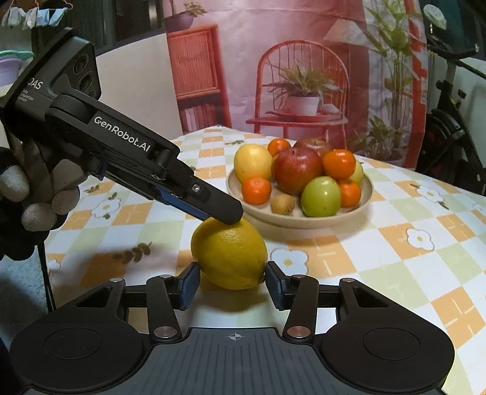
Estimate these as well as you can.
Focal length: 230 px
If this image were projected onto a thin screen and watched from behind the screen, would the lemon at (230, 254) appear to the right or left of the orange at (338, 162)?
Options: left | right
Answer:
right
Which side of the lemon, right or left from the camera's view, can a gripper come in from sideways with no risk of bumping the orange at (338, 162)?
Options: right | left
Answer:
left
If the camera moved only as far as the orange at (338, 162) is away, would it still fall short of the lemon?
Options: yes | no
Answer:
no
Suppose the lemon and the orange at (338, 162) were shifted, keeping their distances from the camera, so it looked straight through both. Which would be in front, the lemon or the orange at (338, 162)?
Options: the orange | the lemon
Answer:
the lemon
Would a line sliding down from the top of the photo reach the lemon before the orange at (338, 162)?
Options: no | yes
Answer:
no
If rows were numbered upward starting from the bottom edge, which of the lemon or the orange at (338, 162) would be in a lower-numbered row?
Options: the lemon | the orange
Answer:
the lemon
